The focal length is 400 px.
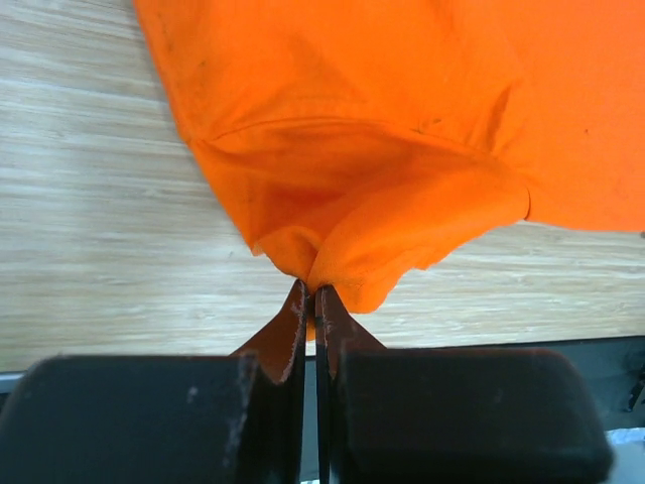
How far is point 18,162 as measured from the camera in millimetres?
165

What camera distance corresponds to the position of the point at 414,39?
0.192 m

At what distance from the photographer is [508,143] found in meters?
0.227

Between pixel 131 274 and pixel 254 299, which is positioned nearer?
pixel 131 274

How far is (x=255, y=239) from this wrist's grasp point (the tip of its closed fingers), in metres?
0.063

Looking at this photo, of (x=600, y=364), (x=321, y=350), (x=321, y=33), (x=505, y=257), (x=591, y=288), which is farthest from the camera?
(x=600, y=364)

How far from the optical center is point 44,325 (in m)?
0.193

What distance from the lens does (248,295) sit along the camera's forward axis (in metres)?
0.221

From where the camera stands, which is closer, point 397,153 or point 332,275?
point 332,275

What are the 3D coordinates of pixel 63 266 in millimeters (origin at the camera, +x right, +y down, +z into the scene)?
(-123, 11, 186)

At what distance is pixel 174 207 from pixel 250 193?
3.7cm

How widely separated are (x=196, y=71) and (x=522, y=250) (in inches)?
9.09

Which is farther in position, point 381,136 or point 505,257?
point 505,257

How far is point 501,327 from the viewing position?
0.960 feet

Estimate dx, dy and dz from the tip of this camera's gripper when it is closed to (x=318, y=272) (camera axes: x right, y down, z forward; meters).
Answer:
(0.002, -0.007, 0.003)

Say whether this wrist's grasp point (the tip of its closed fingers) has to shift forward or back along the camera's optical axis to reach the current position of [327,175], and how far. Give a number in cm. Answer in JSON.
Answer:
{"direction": "forward", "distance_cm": 5.1}

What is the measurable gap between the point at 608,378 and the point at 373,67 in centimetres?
35.5

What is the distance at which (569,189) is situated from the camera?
25.6 centimetres

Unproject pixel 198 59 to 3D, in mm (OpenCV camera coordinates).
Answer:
(-53, -77, 165)

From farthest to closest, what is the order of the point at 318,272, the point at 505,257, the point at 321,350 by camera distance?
the point at 505,257 > the point at 318,272 > the point at 321,350

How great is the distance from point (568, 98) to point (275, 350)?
241 millimetres

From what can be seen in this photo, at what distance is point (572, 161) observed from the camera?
0.820 feet

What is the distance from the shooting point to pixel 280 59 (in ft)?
0.581

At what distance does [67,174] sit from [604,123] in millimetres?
303

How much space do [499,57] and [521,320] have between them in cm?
18.8

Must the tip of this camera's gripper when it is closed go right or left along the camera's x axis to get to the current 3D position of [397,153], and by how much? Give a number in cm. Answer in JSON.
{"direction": "right", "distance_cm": 4.2}

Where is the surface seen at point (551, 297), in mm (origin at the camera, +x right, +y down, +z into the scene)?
(173, 41, 298)
